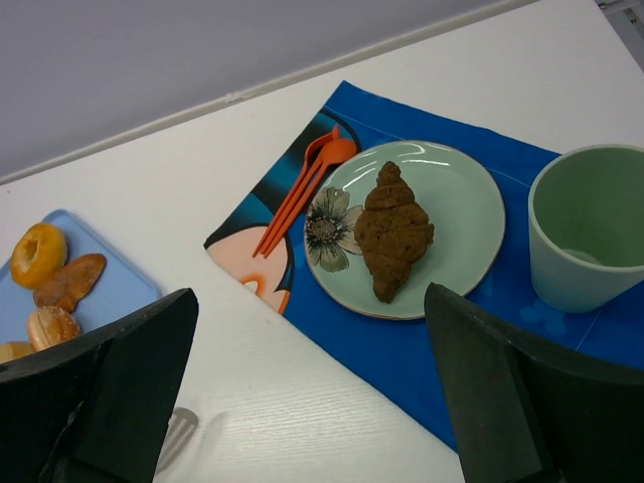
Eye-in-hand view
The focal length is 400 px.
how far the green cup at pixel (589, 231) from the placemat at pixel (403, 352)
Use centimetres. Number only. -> 18.1
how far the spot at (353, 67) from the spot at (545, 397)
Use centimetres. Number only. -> 54.6
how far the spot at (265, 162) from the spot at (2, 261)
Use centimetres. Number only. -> 45.7
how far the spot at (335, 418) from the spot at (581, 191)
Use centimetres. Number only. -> 26.9
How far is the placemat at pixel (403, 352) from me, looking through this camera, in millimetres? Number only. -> 353
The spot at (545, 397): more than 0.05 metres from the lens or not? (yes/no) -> yes
